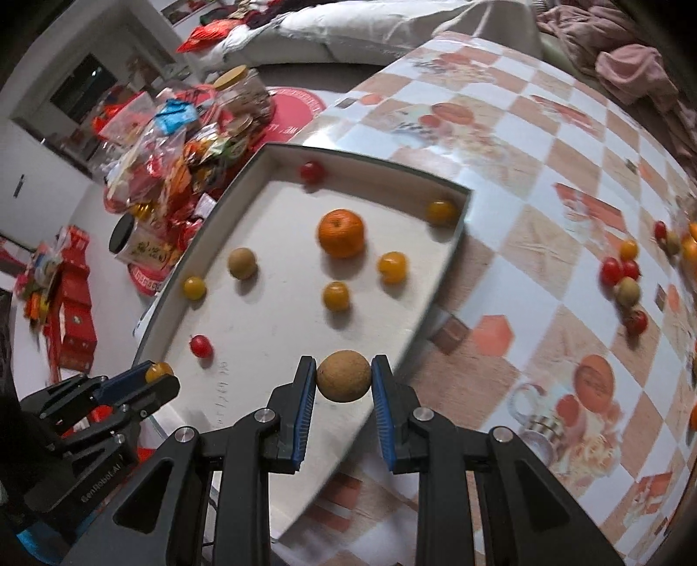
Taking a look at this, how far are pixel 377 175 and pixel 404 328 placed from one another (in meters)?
0.127

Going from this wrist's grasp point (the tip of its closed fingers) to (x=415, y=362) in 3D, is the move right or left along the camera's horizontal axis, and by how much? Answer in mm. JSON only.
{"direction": "right", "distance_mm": 49}

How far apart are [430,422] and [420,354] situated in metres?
0.106

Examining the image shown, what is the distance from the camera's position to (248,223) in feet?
0.816

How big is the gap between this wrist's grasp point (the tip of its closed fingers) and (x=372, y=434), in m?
0.074

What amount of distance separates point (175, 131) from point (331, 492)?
83.9 centimetres

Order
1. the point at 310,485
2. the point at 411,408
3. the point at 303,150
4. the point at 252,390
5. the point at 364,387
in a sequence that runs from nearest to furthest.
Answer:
the point at 411,408 < the point at 364,387 < the point at 310,485 < the point at 252,390 < the point at 303,150

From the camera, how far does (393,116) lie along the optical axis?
0.248 meters

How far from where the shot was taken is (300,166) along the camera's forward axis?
0.810ft

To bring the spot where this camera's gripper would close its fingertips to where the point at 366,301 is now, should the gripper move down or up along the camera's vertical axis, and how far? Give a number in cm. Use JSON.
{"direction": "up", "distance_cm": 3.4}

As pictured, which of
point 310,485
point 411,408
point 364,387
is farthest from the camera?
point 310,485

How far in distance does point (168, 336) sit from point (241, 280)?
0.105 meters

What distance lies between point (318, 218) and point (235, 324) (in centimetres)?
11.6

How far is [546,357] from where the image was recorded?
148mm

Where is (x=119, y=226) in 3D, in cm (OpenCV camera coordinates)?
(-49.8, -15.9, 43.0)

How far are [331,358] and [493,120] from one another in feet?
0.972

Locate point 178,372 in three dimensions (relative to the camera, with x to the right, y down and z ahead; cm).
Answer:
(-16.0, 7.4, 21.9)

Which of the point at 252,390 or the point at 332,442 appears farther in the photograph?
the point at 252,390

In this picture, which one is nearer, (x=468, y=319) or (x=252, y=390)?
(x=468, y=319)

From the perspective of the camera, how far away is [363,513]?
0.151 metres

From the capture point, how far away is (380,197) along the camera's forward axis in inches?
8.55

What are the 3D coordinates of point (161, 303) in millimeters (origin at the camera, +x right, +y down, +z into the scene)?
(-171, 6, 212)

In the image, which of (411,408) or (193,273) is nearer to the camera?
(411,408)

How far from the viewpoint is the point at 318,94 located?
1.144m

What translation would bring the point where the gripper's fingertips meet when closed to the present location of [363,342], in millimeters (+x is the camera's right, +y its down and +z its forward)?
(14, -5, 55)

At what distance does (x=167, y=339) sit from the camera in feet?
0.760

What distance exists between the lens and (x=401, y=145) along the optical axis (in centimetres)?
23.2
